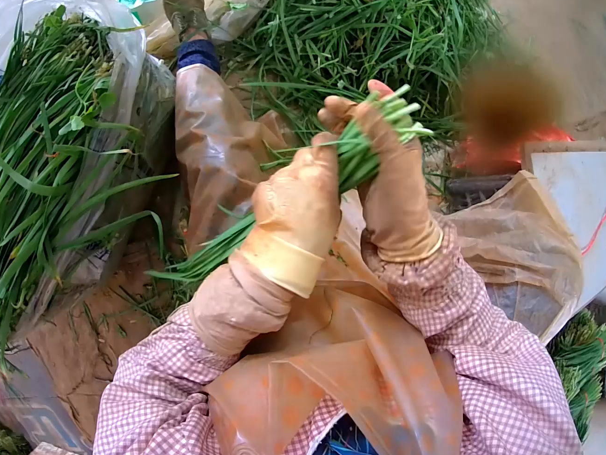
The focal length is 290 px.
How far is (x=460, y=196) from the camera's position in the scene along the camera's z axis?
628 millimetres

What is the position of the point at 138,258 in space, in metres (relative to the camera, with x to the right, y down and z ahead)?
(-0.402, 0.074, 0.612)

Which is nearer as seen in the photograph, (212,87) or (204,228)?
(204,228)

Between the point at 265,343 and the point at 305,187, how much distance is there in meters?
0.179

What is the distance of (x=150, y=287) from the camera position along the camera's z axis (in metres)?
0.619

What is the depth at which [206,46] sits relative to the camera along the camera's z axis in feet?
1.589

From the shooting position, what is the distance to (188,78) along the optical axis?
45.8 cm

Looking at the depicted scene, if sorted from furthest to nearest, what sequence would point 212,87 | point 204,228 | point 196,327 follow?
point 212,87 > point 204,228 > point 196,327

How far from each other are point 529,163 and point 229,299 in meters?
0.501

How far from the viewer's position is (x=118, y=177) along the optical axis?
1.164ft

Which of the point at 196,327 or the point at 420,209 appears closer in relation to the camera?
the point at 420,209

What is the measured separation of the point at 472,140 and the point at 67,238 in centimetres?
90.7

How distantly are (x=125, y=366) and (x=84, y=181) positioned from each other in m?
0.225

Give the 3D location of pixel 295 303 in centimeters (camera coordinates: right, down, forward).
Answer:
(-0.8, 8.3, 30.5)

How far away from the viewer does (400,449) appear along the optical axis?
145mm

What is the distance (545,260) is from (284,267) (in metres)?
0.358

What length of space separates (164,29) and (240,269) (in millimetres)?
645

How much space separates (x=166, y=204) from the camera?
624 mm

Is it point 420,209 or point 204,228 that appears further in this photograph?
point 204,228

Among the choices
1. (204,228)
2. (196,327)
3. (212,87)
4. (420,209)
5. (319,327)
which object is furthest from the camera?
(212,87)

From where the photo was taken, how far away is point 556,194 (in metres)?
0.368

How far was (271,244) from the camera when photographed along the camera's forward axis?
0.246 meters

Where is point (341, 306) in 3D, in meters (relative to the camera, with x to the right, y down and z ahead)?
(0.037, 0.074, 0.260)
